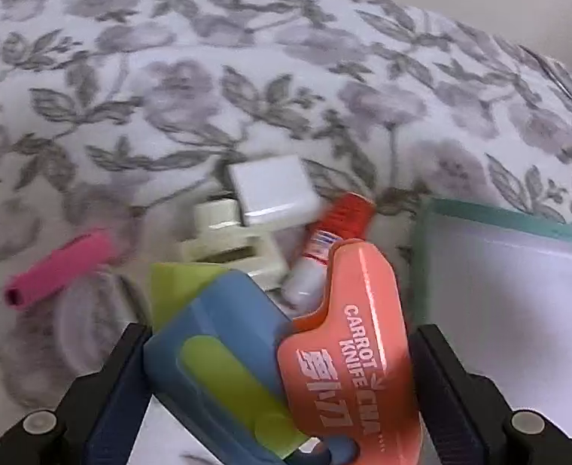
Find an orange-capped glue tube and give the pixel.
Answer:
(330, 238)

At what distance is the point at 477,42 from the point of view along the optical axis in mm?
411

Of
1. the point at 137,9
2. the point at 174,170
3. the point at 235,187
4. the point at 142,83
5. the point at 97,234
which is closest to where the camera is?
the point at 97,234

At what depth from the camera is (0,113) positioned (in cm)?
29.4

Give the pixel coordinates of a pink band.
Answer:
[63,272]

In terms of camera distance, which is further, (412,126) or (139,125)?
(412,126)

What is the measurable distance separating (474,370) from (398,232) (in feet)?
0.326

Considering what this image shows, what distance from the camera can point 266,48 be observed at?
1.166ft

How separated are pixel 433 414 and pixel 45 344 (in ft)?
0.691

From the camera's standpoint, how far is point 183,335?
0.336 feet

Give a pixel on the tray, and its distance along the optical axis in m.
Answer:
[537,223], 0.278 m

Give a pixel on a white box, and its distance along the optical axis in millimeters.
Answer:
(270, 189), 262 millimeters

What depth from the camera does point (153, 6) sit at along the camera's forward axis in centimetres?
37.4

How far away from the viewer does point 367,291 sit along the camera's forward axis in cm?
10.0

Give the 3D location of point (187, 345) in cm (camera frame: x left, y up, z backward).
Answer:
(2.2, -2.6, -10.2)

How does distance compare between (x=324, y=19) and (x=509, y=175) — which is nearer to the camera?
(x=509, y=175)

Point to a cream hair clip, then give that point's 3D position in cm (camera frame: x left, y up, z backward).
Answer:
(229, 242), at (3.0, -0.6, -24.7)

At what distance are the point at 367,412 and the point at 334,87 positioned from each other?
0.287m

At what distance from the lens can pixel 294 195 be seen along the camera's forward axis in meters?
0.263

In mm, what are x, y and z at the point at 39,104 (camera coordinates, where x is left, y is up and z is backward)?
(185, 95, -303)

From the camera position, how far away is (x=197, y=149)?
0.984 ft
